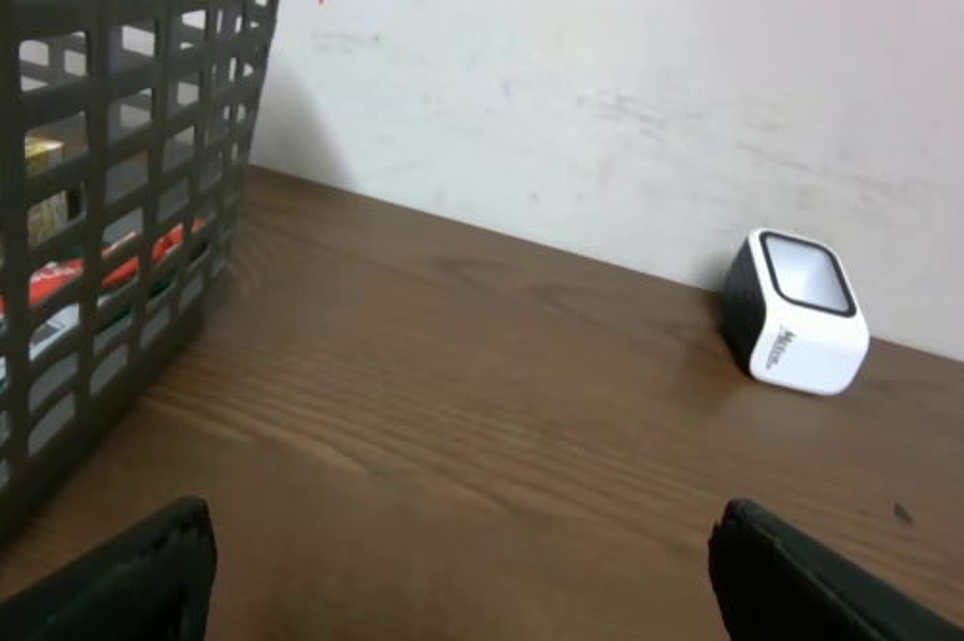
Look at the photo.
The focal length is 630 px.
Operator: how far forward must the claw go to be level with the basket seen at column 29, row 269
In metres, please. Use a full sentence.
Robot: The approach depth from the fingertips to the basket seen at column 29, row 269 is about 0.101 m.
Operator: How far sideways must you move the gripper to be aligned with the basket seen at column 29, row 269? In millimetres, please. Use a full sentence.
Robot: To line the gripper up with the basket seen at column 29, row 269, it needs to move 129 mm left.
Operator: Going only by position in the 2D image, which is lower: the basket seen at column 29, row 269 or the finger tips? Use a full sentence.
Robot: The finger tips are lower in the 2D image.
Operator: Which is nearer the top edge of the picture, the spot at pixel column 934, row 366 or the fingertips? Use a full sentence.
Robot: The spot at pixel column 934, row 366 is nearer the top of the picture than the fingertips.
